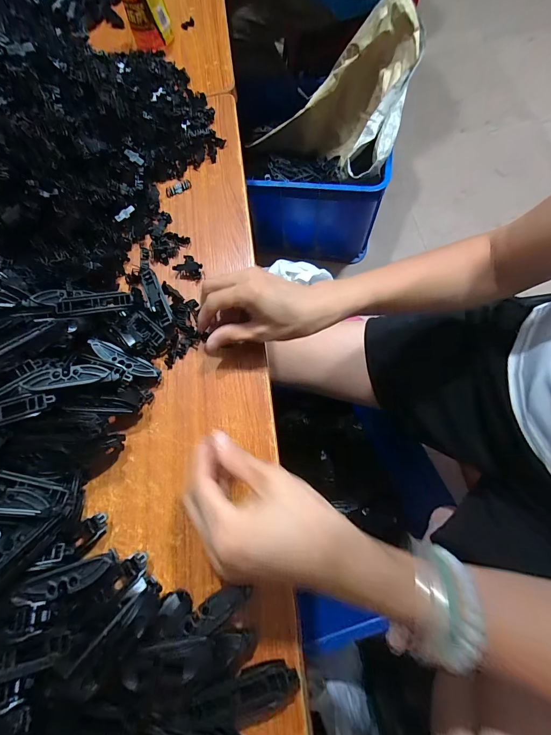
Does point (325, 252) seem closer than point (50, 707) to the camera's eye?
No

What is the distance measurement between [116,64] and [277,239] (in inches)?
24.88

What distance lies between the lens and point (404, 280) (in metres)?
0.329

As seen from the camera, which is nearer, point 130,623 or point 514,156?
point 130,623

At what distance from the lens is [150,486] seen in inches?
12.13

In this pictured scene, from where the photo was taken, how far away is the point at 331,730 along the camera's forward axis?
22.20 inches

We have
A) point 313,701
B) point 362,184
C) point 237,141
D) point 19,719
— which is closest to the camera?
point 19,719

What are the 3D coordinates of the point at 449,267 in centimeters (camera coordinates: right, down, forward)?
(16.8, -10.4, 33.5)

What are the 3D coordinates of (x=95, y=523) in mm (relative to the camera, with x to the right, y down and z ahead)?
(-155, 127, 284)

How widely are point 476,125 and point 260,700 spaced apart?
60.27 inches

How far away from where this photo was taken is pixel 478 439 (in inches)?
16.66

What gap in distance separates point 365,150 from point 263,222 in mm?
309

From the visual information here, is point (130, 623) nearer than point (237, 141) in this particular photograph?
Yes

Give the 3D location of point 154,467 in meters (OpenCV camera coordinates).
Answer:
(-0.116, 0.088, 0.312)

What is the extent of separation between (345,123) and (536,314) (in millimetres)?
912

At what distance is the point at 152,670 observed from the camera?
247 millimetres

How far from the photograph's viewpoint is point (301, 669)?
276mm

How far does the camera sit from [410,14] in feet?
2.198

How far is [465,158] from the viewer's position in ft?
3.597

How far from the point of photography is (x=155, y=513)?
0.994 ft

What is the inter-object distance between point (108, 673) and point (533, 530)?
390 mm

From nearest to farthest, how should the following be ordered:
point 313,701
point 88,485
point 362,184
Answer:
point 88,485
point 313,701
point 362,184

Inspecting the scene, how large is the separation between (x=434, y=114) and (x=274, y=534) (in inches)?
61.72
